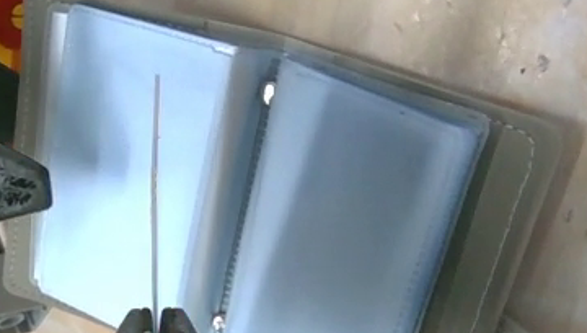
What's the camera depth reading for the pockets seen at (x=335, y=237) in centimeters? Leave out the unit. 17.1
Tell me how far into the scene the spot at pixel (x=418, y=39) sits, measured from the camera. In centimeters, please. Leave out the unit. 16.8
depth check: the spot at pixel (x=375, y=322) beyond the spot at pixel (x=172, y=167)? No
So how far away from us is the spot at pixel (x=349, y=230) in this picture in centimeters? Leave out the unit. 16.7
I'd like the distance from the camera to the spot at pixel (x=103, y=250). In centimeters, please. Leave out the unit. 20.9
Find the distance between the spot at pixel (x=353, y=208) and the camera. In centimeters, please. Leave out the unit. 16.7
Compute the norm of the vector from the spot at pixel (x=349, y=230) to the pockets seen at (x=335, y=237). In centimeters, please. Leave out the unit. 0.5
